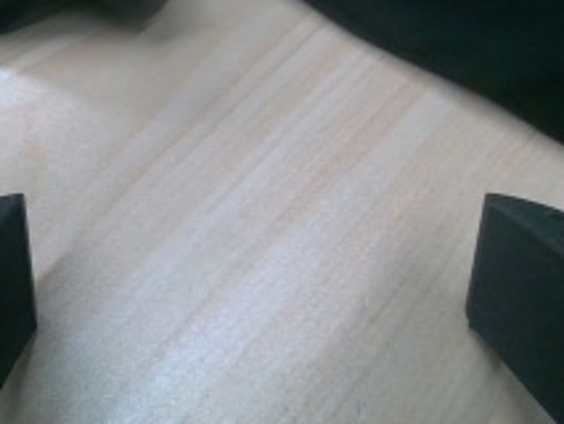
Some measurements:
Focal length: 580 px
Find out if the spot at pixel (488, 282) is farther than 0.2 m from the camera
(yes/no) no
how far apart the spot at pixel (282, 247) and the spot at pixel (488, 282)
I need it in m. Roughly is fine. I'd say 0.04 m.
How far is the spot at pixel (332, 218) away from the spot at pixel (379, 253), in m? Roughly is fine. They're about 0.01 m apart.
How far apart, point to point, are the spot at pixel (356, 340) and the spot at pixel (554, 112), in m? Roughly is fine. Somewhere around 0.07 m.
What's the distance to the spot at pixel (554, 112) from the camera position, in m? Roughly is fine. Roughly 0.14 m from the viewpoint.
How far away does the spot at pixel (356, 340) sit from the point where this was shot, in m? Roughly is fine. Around 0.10 m.
